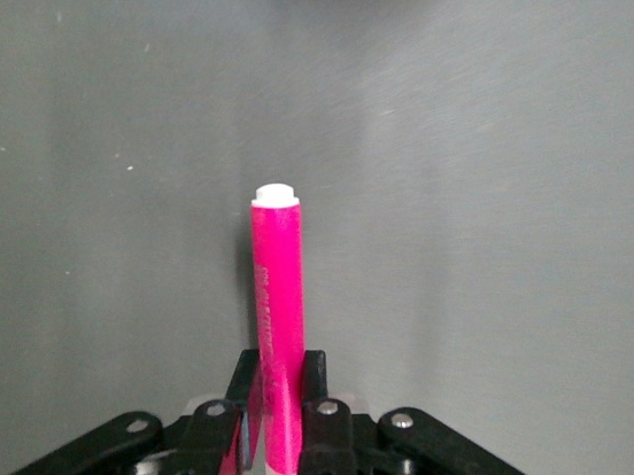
Q: Quick sanity check: pixel column 164, row 324 more than 100mm out from the camera?
A: Yep
Q: Which one is more in the foreground, pixel column 26, row 197 or pixel column 396, row 441? Use a full sentence.
A: Looking at pixel column 26, row 197 and pixel column 396, row 441, what sits nearer the lens is pixel column 396, row 441.
Q: Find the distance between pixel column 450, row 296 and the camera. Use a full sentence.
A: The depth at pixel column 450, row 296 is 203mm.
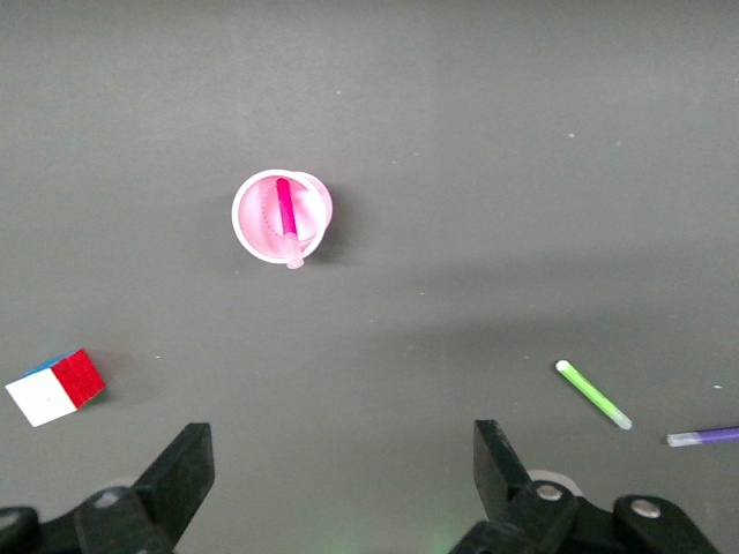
Q: Quick sanity check: pixel column 345, row 158 more than 1000mm out from the camera?
A: Nope
Q: Which one is more in the foreground, pixel column 644, row 367 or pixel column 555, row 515? Use a full sentence.
A: Looking at pixel column 644, row 367 and pixel column 555, row 515, what sits nearer the lens is pixel column 555, row 515.
Q: Find the distance between pixel column 388, row 36 and the camera. Use a full sentence.
A: The depth at pixel column 388, row 36 is 474mm.
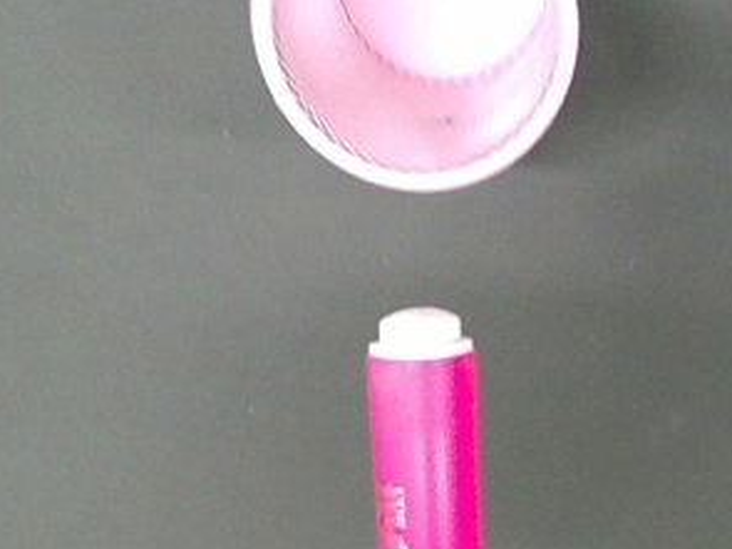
Q: Quick sanity check: pixel column 33, row 95 more than 220mm out from the camera?
A: Yep
Q: Which one is more in the foreground, pixel column 122, row 448 or pixel column 53, row 60? Use a full sentence.
A: Looking at pixel column 122, row 448 and pixel column 53, row 60, what sits nearer the lens is pixel column 53, row 60.
Q: Find the distance between pixel column 174, row 137 and the camera. Use a full sentence.
A: The depth at pixel column 174, row 137 is 410mm.
